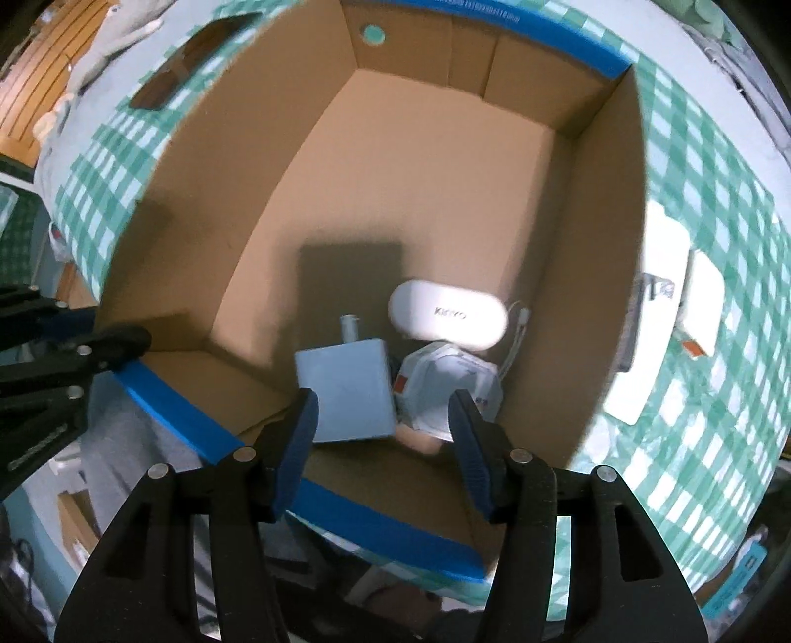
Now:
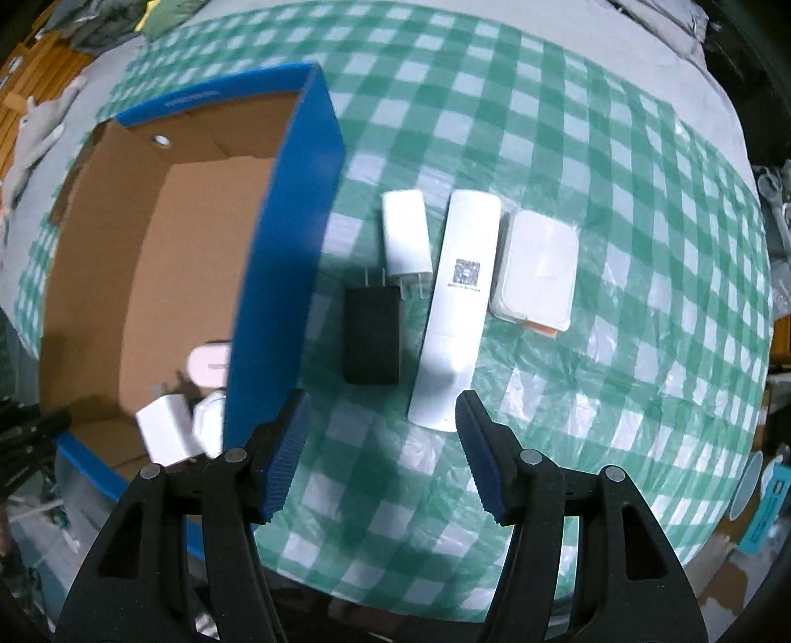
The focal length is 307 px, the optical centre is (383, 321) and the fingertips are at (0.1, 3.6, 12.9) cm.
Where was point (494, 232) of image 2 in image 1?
[684, 261]
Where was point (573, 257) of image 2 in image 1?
[721, 302]
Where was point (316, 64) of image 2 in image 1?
[633, 65]
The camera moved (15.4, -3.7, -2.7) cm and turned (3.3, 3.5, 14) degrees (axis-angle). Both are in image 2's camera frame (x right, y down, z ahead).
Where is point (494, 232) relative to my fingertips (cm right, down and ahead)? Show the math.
Match in image 1: (684, 261)
Lens distortion: too large to triangulate
Estimated depth ≈ 21.3 cm
Right of the camera ≈ 8.4 cm
Down from the camera ≈ -6.6 cm
From the fingertips = (right, down, depth) − fingertips = (8.4, -6.6, 21.3) − (0.1, 3.6, 12.9) = (8.3, -10.2, 8.4) cm
Between the fingers? no
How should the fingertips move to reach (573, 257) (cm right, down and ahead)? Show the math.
Match in image 1: (721, 302)
Lens distortion: too large to triangulate
Estimated depth ≈ 20.0 cm
Right of the camera ≈ 14.7 cm
Down from the camera ≈ -4.9 cm
From the fingertips = (right, down, depth) − fingertips = (14.7, -4.9, 20.0) − (0.1, 3.6, 12.9) = (14.6, -8.5, 7.1) cm
Between the fingers? no
